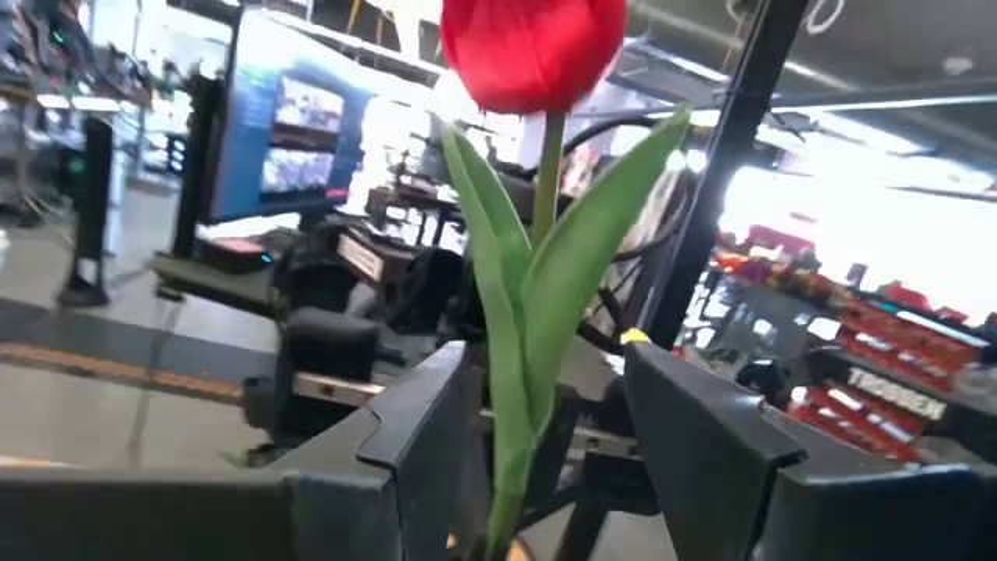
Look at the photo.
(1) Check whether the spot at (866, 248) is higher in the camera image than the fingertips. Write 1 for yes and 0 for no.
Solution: 1
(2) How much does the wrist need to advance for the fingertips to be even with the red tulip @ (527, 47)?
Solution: roughly 0.011 m
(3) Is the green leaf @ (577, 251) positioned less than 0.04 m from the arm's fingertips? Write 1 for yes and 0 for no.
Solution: 1
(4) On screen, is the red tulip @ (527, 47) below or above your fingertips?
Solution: above
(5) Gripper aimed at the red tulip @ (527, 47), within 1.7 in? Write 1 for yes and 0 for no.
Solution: 0
